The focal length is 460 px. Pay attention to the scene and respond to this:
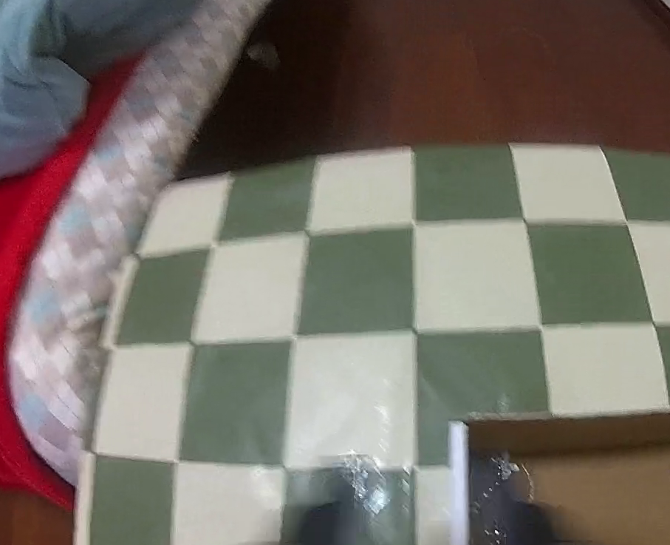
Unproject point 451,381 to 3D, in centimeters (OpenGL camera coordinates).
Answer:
(6.5, -6.1, -24.2)

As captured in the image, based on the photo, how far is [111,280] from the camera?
0.388 metres

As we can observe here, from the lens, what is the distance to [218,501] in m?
0.238

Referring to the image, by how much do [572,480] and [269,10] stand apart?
186.3cm

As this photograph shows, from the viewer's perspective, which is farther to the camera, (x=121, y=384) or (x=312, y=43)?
(x=312, y=43)

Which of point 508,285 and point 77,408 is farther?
point 77,408

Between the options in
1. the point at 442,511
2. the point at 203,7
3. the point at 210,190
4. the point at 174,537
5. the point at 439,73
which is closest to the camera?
the point at 442,511

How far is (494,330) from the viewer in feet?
0.825

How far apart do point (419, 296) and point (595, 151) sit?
190 mm

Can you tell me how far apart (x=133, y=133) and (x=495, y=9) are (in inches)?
52.51

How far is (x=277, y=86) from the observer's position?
1.243m

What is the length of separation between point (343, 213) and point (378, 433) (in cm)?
15.8

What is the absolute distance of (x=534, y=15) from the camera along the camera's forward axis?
4.057 ft

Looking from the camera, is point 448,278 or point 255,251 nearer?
point 448,278

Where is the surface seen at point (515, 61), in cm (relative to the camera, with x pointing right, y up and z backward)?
(46.5, 60.9, -110.0)

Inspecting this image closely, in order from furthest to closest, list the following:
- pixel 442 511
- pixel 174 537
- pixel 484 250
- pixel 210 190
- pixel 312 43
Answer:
pixel 312 43 > pixel 210 190 > pixel 484 250 > pixel 174 537 > pixel 442 511

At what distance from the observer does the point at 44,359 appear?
0.318 m

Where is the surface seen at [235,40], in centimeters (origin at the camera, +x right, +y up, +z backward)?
(-16.8, 36.5, -63.5)

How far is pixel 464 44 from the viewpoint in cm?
118.5

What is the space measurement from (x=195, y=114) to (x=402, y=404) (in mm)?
454

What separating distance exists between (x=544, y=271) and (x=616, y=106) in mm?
987

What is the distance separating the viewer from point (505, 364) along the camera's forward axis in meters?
0.239

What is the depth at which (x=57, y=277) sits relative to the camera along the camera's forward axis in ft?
1.166
